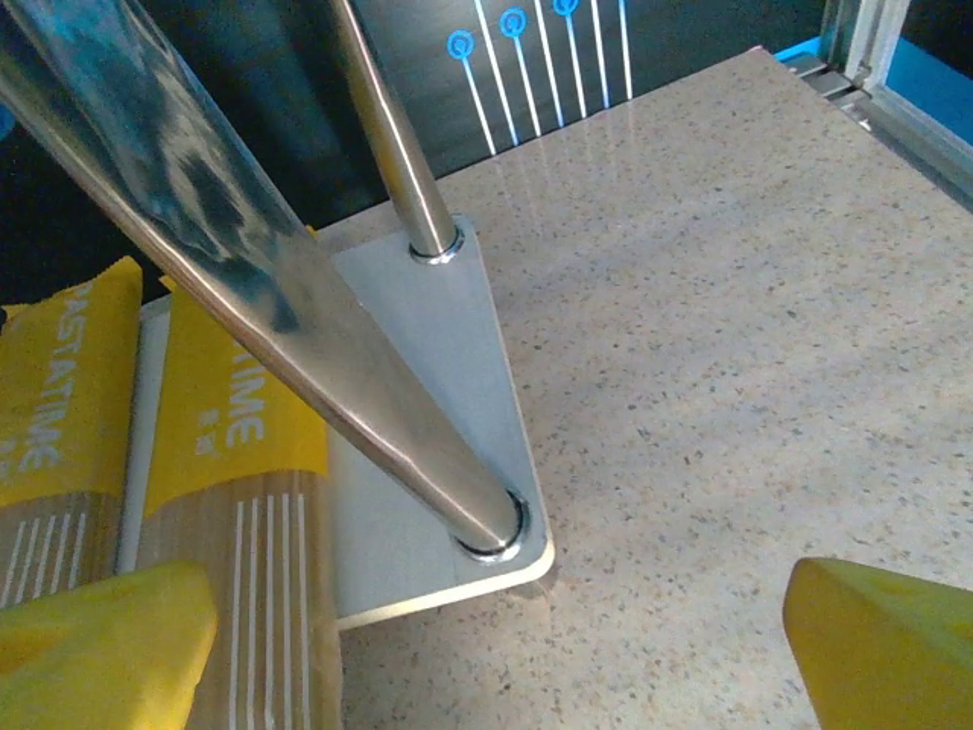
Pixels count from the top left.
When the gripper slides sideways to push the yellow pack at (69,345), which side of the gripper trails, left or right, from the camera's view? Right
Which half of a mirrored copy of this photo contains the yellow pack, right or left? Right
